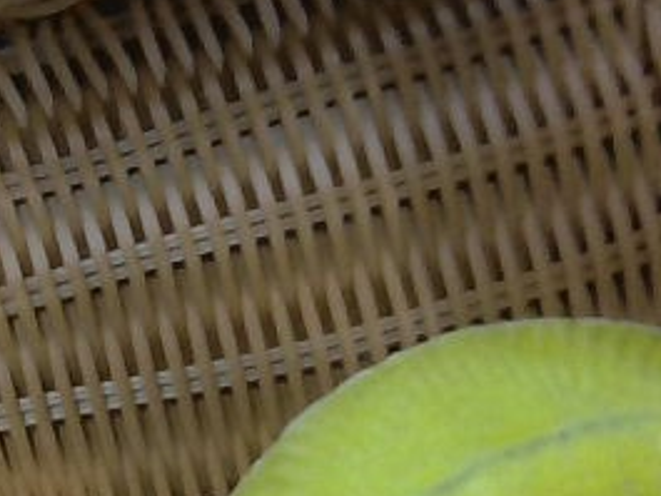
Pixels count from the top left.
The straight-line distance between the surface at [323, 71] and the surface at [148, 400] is 71 mm.
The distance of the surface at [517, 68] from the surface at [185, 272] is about 72 mm.
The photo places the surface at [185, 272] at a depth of 223 mm.
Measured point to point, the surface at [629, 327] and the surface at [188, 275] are 95 mm apart.
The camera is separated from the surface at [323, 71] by 223 mm.
